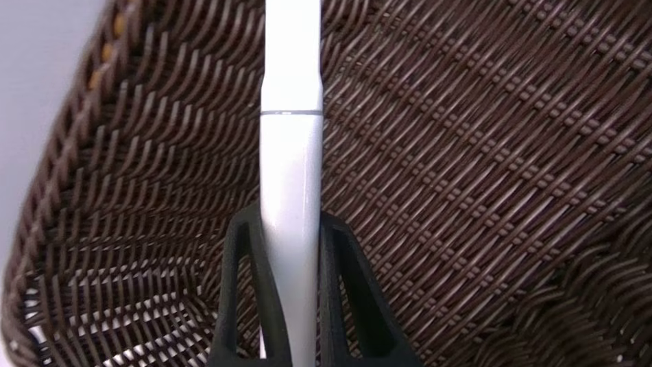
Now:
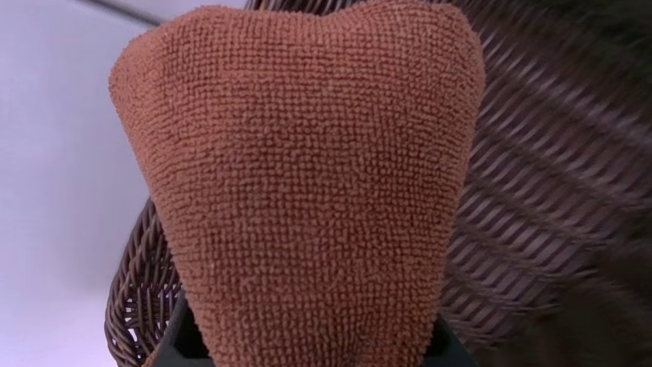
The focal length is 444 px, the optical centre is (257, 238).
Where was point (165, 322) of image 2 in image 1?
[81, 317]
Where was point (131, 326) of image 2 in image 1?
[35, 323]
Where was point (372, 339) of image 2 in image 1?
moved
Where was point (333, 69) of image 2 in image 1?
moved
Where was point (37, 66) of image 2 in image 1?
out of view
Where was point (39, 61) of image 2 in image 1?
out of view
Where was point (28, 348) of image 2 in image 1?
out of view
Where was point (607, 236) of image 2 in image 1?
[629, 202]
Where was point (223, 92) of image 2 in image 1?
moved
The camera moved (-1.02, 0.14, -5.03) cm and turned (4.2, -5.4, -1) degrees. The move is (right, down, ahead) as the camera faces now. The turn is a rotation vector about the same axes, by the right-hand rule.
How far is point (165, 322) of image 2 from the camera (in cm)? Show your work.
Same point in image 1: (81, 317)
Lens distortion: small
With the camera's turn undone = (81, 317) rotated by (-4.2, 5.4, 1) degrees = (124, 345)
Disparity in x = 124 - 165 = -41 px
Pixels from centre = 124 - 257 = -133 px
Depth = (focal length · move right - pixels from centre · move ahead) / disparity = (444 · (-1.02) - (-133) · (-5.03)) / (-41) = (-452.88 - 668.99) / (-41) = -1121.87 / (-41) = 27.4 cm
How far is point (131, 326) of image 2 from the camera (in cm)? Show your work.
Same point in image 1: (35, 323)
Lens distortion: small
With the camera's turn undone = (35, 323) rotated by (-4.2, 5.4, 1) degrees = (80, 350)
Disparity in x = 80 - 131 = -51 px
Pixels from centre = 80 - 257 = -177 px
Depth = (focal length · move right - pixels from centre · move ahead) / disparity = (444 · (-1.02) - (-177) · (-5.03)) / (-51) = (-452.88 - 890.31) / (-51) = -1343.19 / (-51) = 26.3 cm
